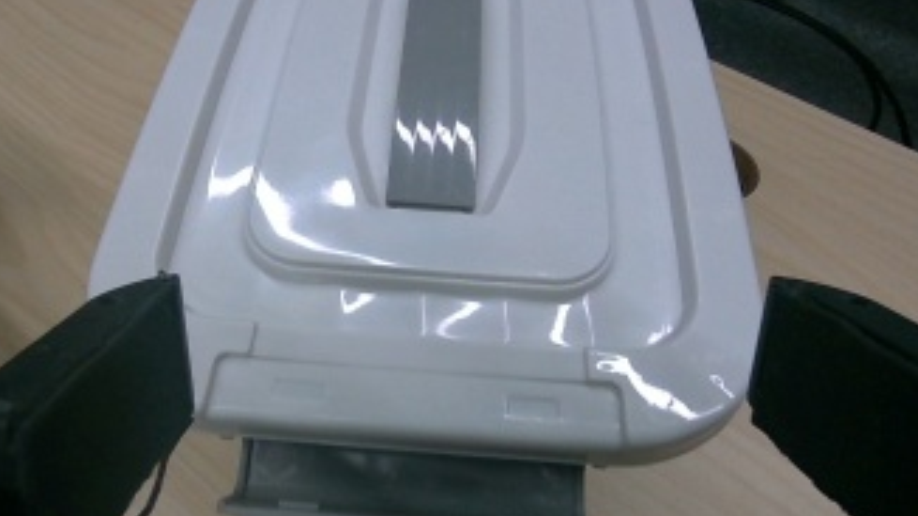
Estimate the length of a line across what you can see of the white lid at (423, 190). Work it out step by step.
True span ≈ 16.7 cm
Edge pixels: (122, 190), (736, 190)
Span in pixels = 736 - 122 = 614 px
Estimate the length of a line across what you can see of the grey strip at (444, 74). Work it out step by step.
True span ≈ 2.4 cm
Edge pixels: (400, 72), (479, 77)
Span in pixels = √((479 - 400)² + (77 - 72)²) = 79 px
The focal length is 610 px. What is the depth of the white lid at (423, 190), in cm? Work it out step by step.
Depth = focal length × true span / span in pixels = 610 × 16.7 / 614 = 16.6 cm
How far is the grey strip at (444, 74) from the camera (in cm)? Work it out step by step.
Depth = focal length × true span / span in pixels = 610 × 2.4 / 79 = 18.5 cm
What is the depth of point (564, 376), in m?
0.14
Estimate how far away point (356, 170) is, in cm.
16.9
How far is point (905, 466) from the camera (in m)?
0.07
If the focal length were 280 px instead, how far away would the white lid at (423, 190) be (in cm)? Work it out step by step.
Depth = focal length × true span / span in pixels = 280 × 16.7 / 614 = 7.6 cm
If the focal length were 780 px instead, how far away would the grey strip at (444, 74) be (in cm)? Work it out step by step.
Depth = focal length × true span / span in pixels = 780 × 2.4 / 79 = 23.7 cm
